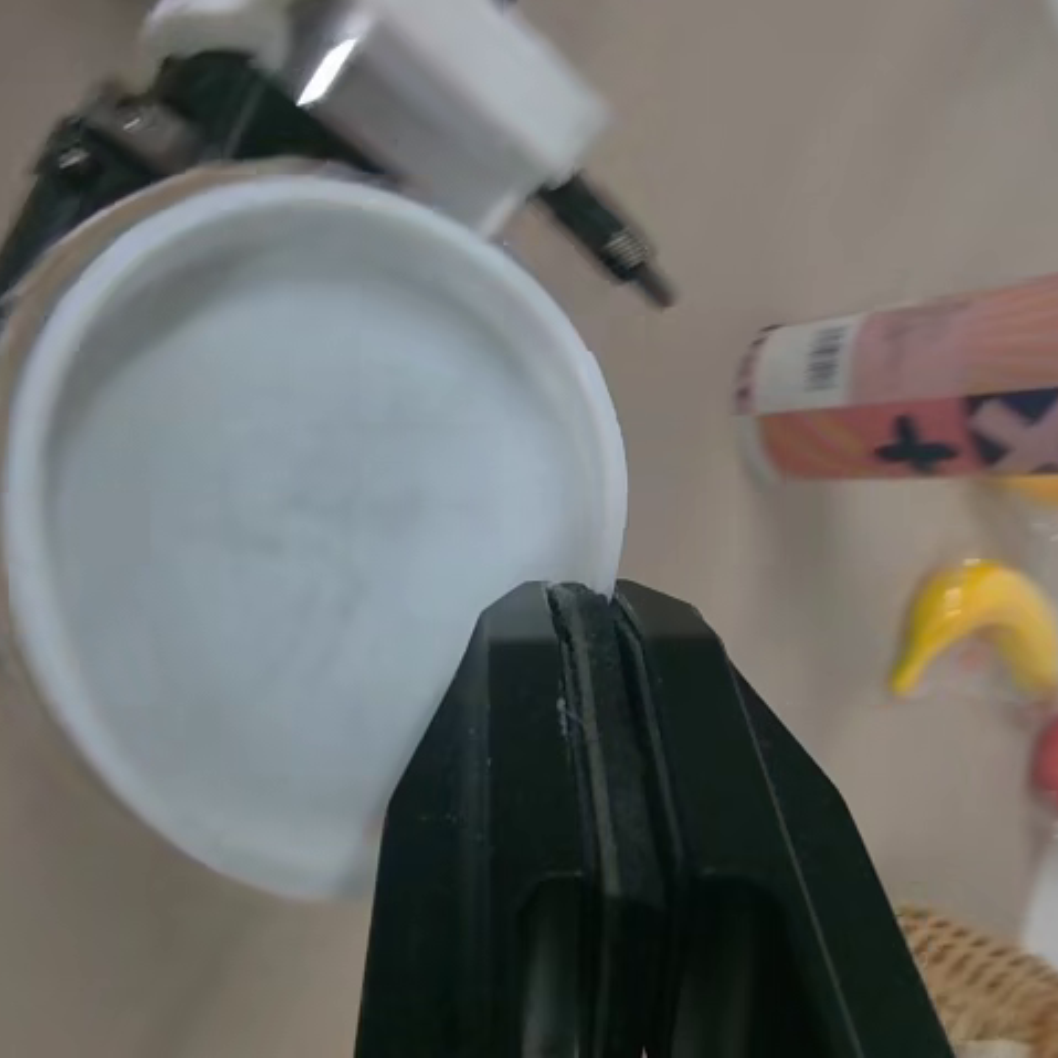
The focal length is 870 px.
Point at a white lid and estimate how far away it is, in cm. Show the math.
Location: (310, 427)
Edge pixels: (85, 755), (492, 248)
Apparent size = √((492 - 85)² + (755 - 248)²) = 650 px
Physical size ≈ 6.8 cm
Distance = focal length × physical size / apparent size = 870 × 6.8 / 650 = 9.1 cm
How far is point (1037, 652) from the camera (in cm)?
47.7
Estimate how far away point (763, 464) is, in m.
0.35
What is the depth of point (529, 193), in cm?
13.1
